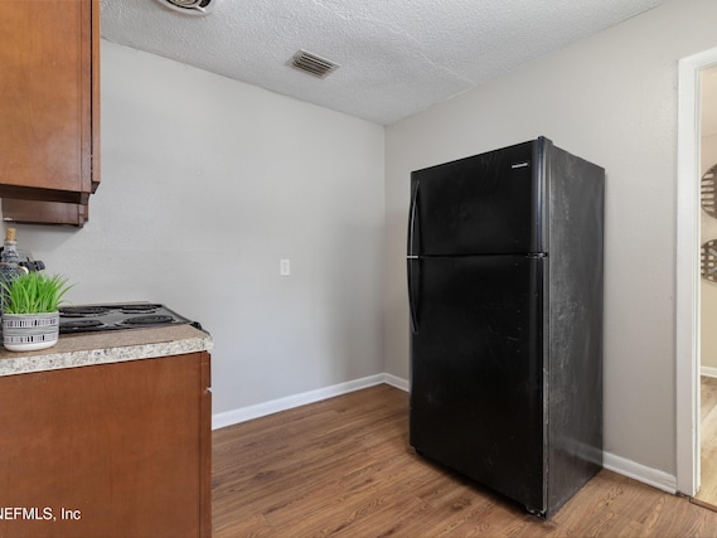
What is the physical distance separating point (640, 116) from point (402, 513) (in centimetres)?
235

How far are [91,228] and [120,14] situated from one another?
1166 millimetres

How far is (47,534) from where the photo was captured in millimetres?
838

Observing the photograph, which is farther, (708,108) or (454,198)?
(708,108)

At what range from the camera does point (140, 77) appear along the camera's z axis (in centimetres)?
218

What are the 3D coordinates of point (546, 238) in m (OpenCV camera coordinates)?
(0.82, -0.13, 1.61)

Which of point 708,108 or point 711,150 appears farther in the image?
point 711,150

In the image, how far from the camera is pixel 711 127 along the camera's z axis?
11.7 feet

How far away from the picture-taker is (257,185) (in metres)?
2.67

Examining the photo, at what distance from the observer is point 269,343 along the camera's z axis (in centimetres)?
274

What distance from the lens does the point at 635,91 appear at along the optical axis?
6.47ft

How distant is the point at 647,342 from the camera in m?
1.94

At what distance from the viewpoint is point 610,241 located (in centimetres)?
206

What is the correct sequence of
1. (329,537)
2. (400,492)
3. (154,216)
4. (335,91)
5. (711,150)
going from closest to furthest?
(329,537) → (400,492) → (154,216) → (335,91) → (711,150)

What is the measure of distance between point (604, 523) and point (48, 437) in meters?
2.12

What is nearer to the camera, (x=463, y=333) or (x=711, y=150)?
(x=463, y=333)

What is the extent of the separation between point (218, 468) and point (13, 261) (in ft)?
4.91

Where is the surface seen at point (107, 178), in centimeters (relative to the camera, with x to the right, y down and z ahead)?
(-150, -54, 209)

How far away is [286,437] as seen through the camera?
2.36 meters

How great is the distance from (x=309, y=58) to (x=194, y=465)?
7.58 feet

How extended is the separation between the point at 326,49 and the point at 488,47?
0.98m

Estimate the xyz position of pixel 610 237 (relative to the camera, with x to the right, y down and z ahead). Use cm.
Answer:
(141, -18, 206)

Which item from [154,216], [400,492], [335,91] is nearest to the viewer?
[400,492]
